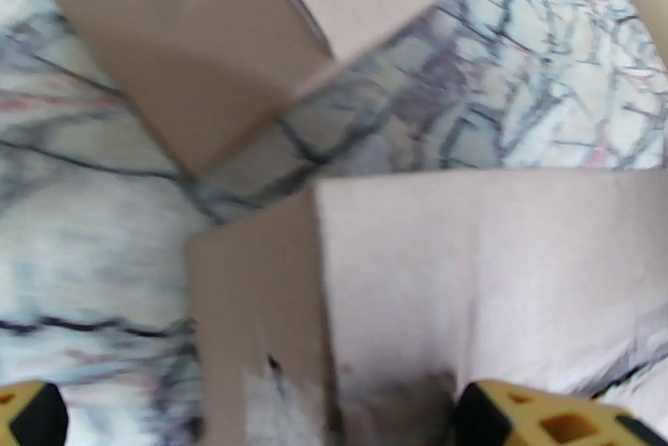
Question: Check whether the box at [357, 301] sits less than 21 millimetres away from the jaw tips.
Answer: No.

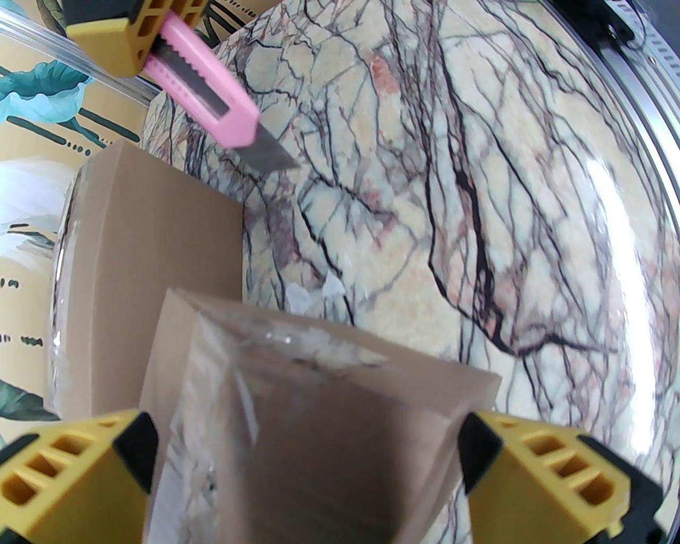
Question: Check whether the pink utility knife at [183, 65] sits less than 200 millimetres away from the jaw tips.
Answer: Yes.

